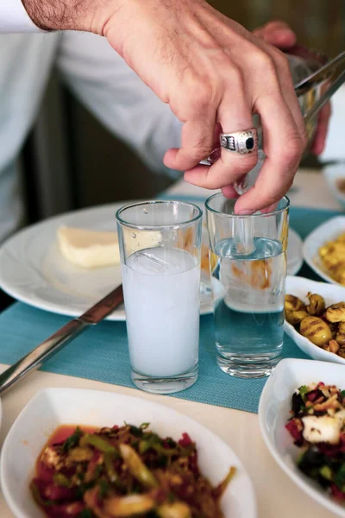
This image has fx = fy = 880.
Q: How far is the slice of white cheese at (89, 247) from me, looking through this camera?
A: approx. 32.4 in
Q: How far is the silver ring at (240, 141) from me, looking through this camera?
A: approx. 22.4 in
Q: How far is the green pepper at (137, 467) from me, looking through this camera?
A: approx. 20.2 in
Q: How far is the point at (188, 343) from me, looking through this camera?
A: approx. 24.4 in
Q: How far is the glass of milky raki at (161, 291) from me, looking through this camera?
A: approx. 23.5 in
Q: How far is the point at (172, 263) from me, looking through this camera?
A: approx. 23.8 in
